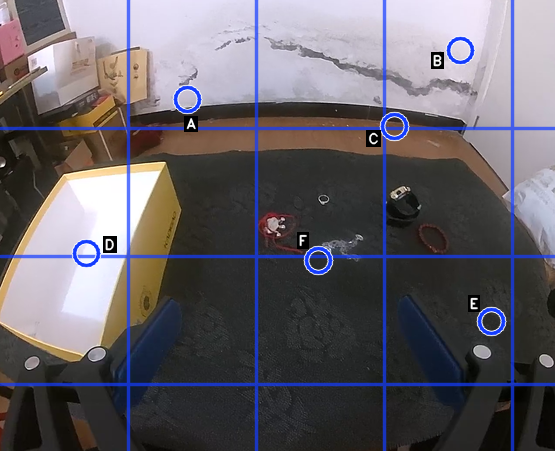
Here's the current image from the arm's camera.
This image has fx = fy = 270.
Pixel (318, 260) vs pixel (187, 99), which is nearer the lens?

pixel (318, 260)

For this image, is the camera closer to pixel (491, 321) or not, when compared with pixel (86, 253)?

yes

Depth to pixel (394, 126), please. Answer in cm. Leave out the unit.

161.0

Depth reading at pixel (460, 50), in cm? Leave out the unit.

118.0

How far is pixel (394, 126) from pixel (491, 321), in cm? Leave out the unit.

162.0

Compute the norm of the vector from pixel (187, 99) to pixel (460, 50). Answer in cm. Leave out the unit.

187.5

